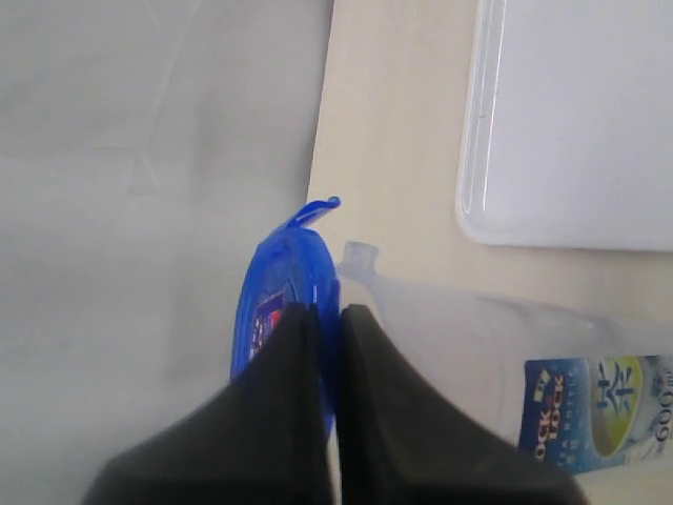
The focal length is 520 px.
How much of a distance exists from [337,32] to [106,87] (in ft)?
0.815

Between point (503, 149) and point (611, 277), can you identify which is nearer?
point (611, 277)

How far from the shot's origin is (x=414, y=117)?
1.395ft

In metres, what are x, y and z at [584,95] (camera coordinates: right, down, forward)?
(0.138, -0.074, 0.288)

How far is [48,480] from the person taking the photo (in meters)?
0.471

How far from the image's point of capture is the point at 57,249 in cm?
47.6

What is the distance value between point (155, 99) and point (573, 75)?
0.383m

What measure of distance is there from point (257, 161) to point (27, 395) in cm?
30.6

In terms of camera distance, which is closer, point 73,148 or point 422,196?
point 422,196

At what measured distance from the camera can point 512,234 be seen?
0.314m

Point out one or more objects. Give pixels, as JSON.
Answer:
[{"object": "blue lid", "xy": [279, 275]}, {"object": "clear container", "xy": [473, 337]}]

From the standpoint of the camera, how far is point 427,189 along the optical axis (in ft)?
1.304

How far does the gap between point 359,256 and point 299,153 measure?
0.570 ft

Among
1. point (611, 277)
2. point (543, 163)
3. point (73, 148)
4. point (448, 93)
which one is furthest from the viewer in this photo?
point (73, 148)

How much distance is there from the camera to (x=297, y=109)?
580mm

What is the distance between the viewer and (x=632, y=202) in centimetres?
25.6

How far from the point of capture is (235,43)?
549 millimetres

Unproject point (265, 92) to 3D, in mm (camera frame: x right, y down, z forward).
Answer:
(-75, -149, 564)
